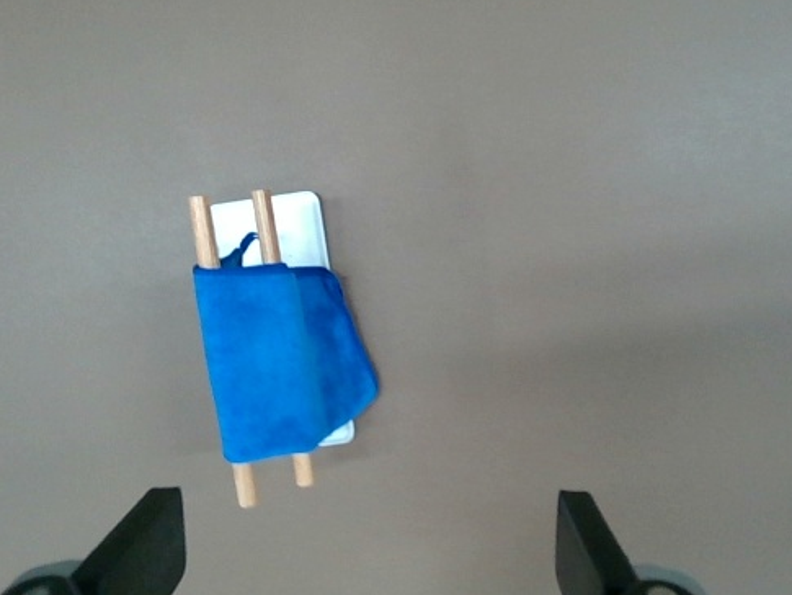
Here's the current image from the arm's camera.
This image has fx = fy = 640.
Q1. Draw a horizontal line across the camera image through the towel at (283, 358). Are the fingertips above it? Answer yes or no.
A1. No.

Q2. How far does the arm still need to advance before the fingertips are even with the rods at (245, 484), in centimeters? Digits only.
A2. 33.8

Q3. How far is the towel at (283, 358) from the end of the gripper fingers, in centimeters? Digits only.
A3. 34.0

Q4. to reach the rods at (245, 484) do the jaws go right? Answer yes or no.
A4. No.

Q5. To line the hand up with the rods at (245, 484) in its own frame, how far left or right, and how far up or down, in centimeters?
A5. left: 12.4 / down: 12.6

